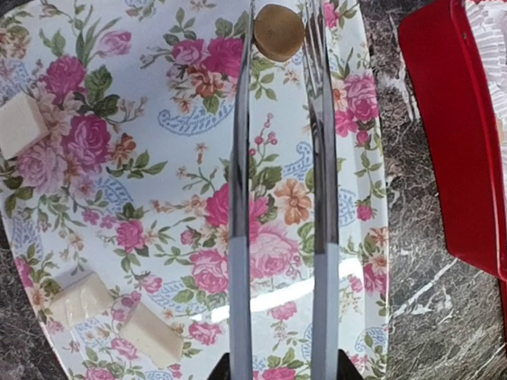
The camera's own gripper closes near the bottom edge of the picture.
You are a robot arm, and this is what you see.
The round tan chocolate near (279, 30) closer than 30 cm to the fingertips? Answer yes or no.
Yes.

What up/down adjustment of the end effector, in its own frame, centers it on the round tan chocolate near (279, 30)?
10.4 cm up.

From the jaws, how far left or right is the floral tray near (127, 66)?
8.0 cm to the left.

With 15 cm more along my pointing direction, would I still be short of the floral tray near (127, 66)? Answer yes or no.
No.

